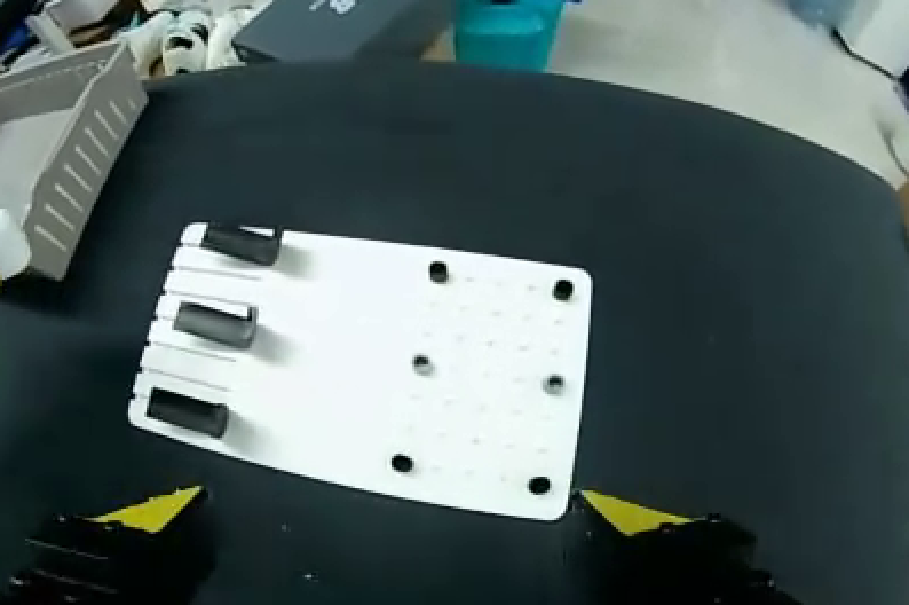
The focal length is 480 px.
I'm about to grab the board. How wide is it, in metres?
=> about 0.158m
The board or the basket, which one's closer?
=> the board
